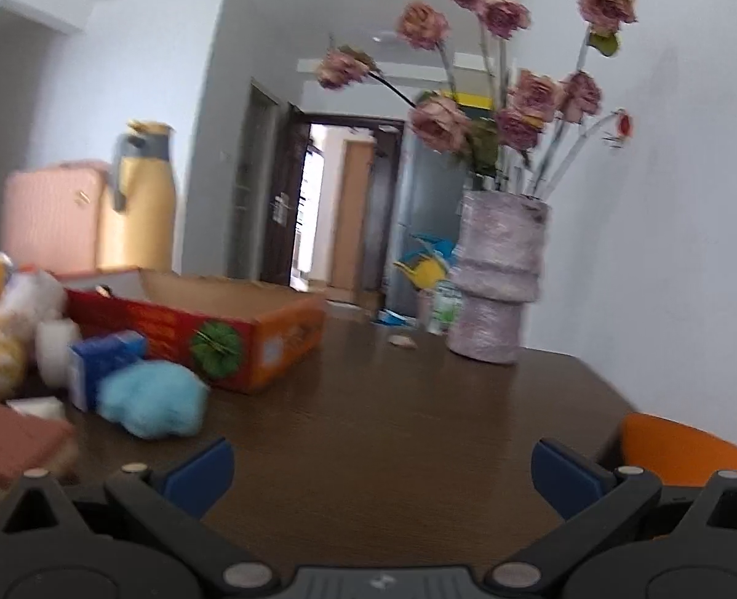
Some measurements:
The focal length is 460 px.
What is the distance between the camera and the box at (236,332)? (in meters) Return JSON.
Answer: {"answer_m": 0.402}
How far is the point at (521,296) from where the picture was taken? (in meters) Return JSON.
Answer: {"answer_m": 0.614}
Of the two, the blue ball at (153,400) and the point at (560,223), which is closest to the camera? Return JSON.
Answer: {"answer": "blue ball at (153,400)"}
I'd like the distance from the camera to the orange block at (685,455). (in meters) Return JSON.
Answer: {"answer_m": 0.259}
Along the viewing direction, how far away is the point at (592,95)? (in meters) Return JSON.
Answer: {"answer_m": 0.502}
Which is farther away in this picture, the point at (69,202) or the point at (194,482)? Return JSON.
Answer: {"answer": "point at (69,202)"}
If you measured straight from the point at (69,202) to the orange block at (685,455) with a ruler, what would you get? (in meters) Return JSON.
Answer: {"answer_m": 0.964}
